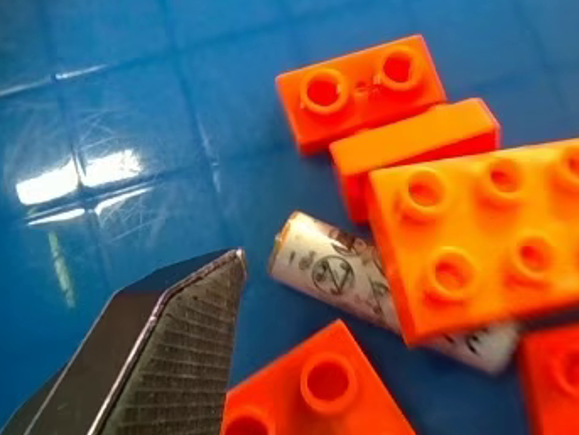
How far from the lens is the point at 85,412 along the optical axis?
63 millimetres

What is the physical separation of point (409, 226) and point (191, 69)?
0.064 metres

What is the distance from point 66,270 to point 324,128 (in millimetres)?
58

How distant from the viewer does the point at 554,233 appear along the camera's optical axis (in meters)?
0.114

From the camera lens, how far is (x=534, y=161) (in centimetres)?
11.7

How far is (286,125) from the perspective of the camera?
0.146 m

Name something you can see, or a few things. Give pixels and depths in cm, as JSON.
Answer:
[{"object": "long studded orange brick", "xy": [537, 230], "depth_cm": 11.4}, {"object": "battery", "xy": [340, 273], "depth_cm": 12.6}]

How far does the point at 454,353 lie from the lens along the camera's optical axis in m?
0.125

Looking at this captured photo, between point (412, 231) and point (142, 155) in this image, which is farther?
point (142, 155)

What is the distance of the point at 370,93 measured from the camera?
135 millimetres

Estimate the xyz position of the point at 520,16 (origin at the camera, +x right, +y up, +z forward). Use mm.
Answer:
(54, 47, 150)

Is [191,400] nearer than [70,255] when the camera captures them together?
Yes

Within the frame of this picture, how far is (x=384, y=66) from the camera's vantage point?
13.4 centimetres

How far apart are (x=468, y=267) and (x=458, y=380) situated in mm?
31

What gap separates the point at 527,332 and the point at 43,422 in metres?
0.090

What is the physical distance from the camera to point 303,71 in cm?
13.6

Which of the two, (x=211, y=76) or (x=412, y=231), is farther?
(x=211, y=76)

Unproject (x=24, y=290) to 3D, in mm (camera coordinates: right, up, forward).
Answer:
(-51, -14, 136)
